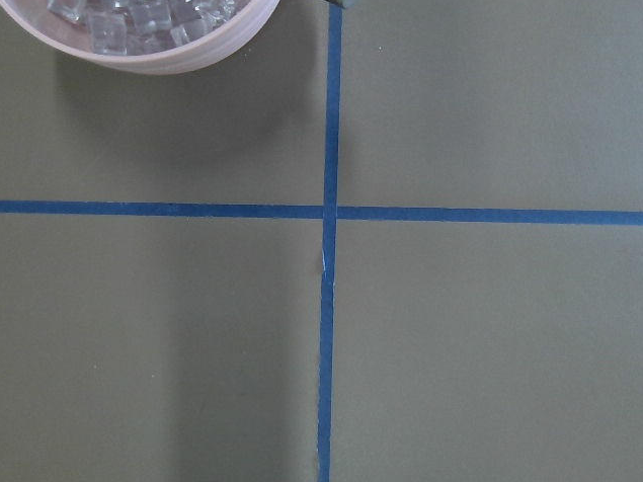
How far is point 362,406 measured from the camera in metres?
0.352

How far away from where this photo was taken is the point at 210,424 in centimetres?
35.8

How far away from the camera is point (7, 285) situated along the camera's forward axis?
0.368 m

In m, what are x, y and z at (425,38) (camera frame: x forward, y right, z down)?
(0.351, 0.078, -0.152)

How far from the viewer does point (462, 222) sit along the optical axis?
349 millimetres

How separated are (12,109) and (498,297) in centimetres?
40.3

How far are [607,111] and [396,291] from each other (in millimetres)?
204

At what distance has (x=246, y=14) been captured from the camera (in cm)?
26.3

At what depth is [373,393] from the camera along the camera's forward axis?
0.352 m

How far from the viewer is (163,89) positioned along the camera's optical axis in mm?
362

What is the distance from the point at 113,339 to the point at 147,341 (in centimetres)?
2.6

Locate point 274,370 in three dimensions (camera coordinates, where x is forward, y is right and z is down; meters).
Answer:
(0.356, -0.035, 0.098)

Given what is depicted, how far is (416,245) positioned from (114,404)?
262mm

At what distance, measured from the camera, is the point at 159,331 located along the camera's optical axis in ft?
1.183

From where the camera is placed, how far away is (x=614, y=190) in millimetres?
343

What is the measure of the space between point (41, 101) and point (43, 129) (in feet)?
0.071

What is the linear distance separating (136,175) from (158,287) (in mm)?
88

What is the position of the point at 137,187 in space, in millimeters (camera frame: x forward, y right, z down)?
(362, -142, -41)
